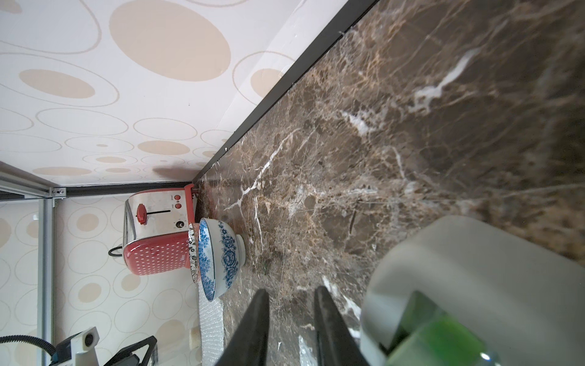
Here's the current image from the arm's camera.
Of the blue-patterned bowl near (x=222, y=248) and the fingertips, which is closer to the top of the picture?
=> the blue-patterned bowl near (x=222, y=248)
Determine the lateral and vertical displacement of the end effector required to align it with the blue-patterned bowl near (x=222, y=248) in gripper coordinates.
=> 9.7 centimeters to the left, then 11.5 centimeters down
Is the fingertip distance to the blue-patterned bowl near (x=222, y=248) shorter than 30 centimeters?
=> yes
